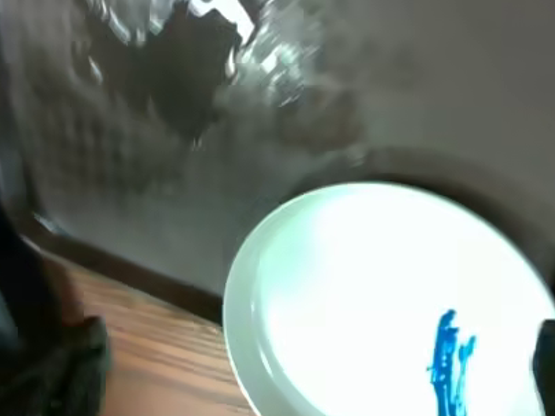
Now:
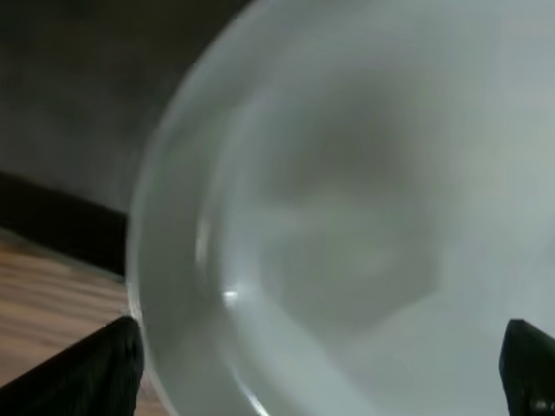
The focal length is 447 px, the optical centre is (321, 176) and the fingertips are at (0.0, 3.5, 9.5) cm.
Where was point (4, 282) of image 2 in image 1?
[169, 334]
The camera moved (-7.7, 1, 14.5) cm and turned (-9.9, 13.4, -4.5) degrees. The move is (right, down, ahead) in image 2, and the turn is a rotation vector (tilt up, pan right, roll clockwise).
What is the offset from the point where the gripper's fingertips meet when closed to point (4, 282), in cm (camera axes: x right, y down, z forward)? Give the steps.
Match in image 1: (169, 334)
Lens distortion: small
Without the rotation = (169, 334) rotated by (9.9, -13.4, 4.5) degrees = (40, 247)
Shift in x = 40 − 4 = 36 px
Pixels from centre = 40 − 321 = -281 px
Depth = (focal length × move right − pixels from centre × move ahead) ÷ shift = (447 × (-7.7) − (-281) × 14.5) ÷ 36 = (-3441.9 − (-4074.5)) ÷ 36 = 632.6 ÷ 36 = 17.6 cm
Right of the camera ≈ -12.7 cm
Down from the camera ≈ 4.2 cm
Offset = (right, down, depth) − fingertips = (-12.7, 4.2, 17.6) − (0.0, 3.5, 9.5) = (-12.7, 0.7, 8.1) cm
Between the fingers? no
